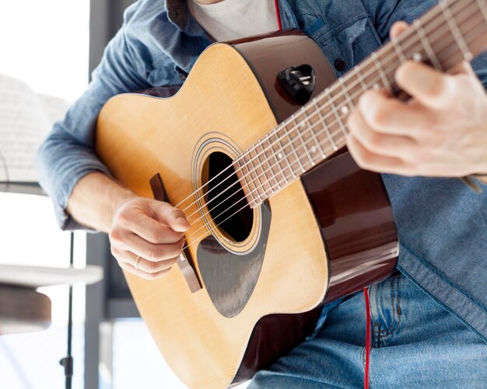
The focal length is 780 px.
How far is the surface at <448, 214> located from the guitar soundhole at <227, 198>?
26 centimetres
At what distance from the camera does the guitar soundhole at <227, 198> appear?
90 centimetres
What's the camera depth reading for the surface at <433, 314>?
93 centimetres
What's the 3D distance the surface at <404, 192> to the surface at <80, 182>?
48 centimetres
